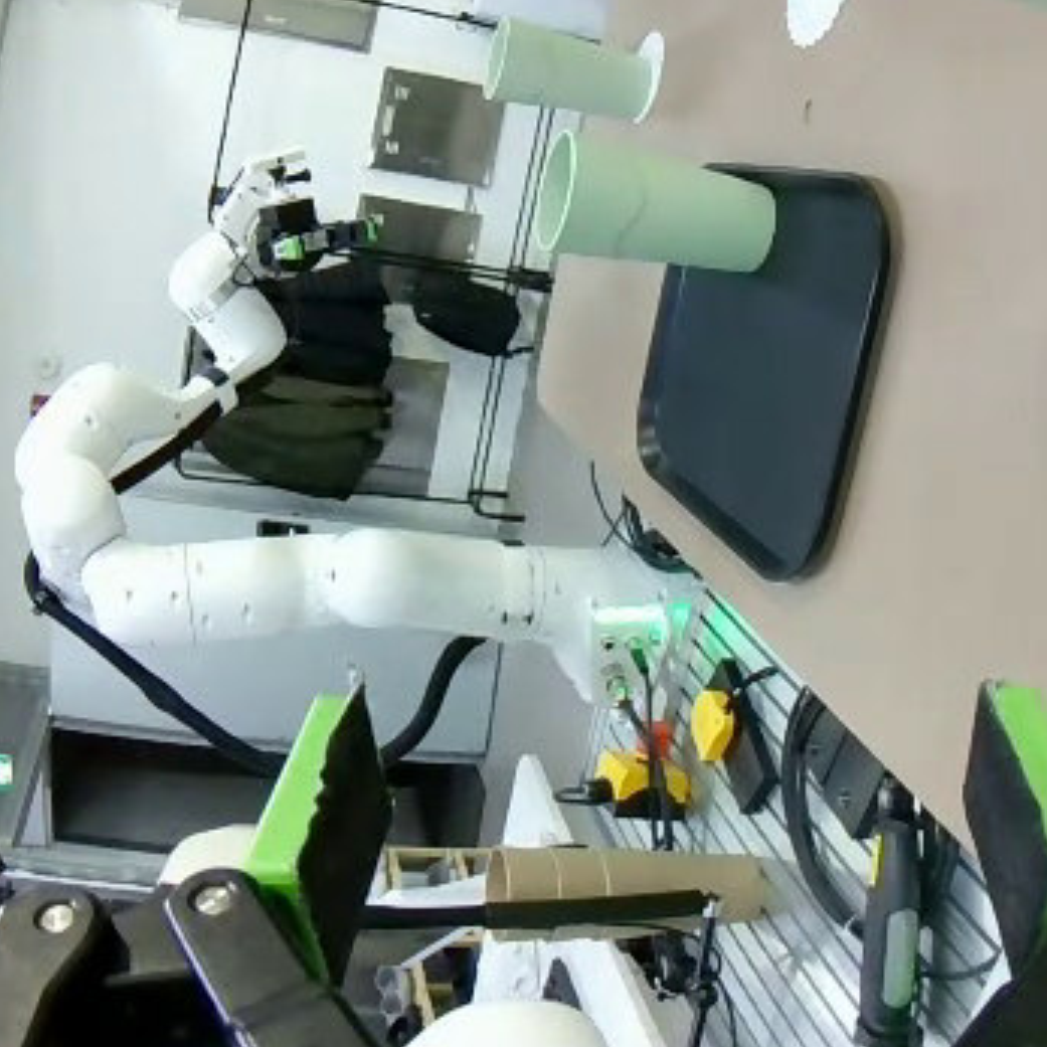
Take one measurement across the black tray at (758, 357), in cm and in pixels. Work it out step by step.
Actual size ≈ 26.5 cm
Opposite edges: (722, 538), (800, 172)
Apparent size = sqrt((800 - 722)^2 + (538 - 172)^2) = 374 px
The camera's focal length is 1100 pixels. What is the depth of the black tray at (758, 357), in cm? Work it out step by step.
Depth = focal length * actual size / apparent size = 1100 * 26.5 / 374 = 77.9 cm
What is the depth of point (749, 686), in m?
1.033
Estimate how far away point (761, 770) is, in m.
0.971
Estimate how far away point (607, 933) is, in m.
0.883
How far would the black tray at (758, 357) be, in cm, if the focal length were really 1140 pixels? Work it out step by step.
Depth = focal length * actual size / apparent size = 1140 * 26.5 / 374 = 80.8 cm
